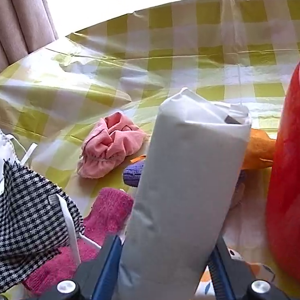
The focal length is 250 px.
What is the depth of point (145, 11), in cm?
49.7
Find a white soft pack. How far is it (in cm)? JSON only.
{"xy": [181, 201], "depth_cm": 9.5}
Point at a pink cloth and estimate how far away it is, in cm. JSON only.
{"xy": [111, 149], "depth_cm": 31.9}
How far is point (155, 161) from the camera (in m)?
0.10
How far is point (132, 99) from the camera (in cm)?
49.5
